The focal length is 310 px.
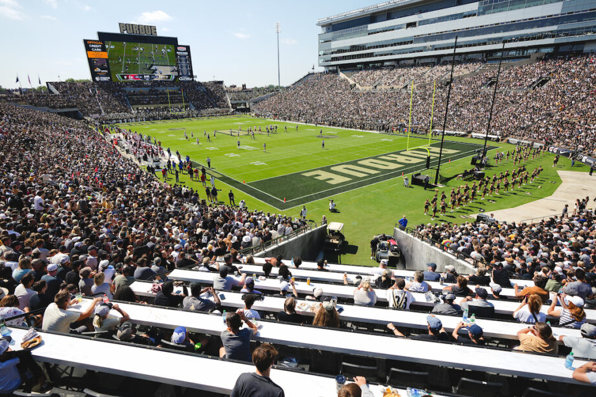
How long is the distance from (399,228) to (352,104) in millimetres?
64572

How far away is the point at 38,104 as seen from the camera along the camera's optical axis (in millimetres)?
68698

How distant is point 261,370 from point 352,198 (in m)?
24.3

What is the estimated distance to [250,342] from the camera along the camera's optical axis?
498cm

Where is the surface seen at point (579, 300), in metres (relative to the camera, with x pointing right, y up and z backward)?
(5.35, -1.95, -5.94)

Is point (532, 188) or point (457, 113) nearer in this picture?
point (532, 188)

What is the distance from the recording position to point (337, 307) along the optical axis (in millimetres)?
5675

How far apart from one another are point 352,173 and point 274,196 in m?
10.5

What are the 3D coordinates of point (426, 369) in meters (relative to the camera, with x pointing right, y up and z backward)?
(1.99, -2.66, -4.81)

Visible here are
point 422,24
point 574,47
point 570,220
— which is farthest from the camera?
point 422,24

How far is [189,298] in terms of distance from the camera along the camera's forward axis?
5.98m

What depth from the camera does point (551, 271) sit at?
1030 cm

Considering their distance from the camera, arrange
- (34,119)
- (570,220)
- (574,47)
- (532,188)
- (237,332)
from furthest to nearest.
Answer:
(574,47)
(34,119)
(532,188)
(570,220)
(237,332)

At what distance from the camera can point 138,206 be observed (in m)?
18.7

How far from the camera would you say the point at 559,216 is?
2172 cm

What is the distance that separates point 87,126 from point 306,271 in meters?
62.3

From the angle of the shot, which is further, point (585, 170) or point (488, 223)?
point (585, 170)

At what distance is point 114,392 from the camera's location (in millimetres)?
4346

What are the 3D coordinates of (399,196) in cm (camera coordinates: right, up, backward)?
(885, 14, -2728)

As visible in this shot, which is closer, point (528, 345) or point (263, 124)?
point (528, 345)

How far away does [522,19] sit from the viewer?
209 ft

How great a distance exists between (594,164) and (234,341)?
43.9 m

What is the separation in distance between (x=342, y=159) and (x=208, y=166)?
16.6 metres
